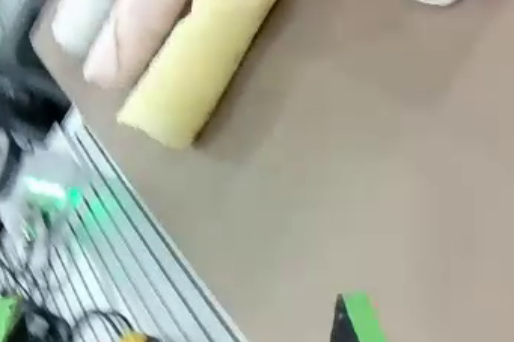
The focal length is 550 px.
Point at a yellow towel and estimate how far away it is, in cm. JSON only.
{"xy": [174, 101], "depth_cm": 53.6}
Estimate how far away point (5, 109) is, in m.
2.06
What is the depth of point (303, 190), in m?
0.45
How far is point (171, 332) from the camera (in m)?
0.73
